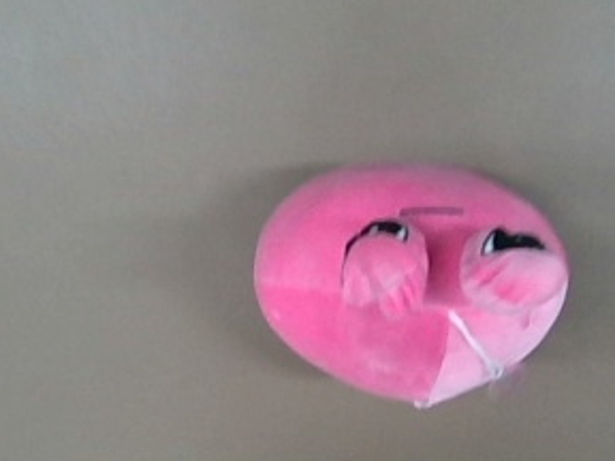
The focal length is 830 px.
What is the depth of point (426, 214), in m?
0.457
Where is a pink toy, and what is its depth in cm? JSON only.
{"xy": [408, 282], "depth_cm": 42.1}
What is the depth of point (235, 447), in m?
0.609
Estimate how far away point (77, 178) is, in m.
0.568
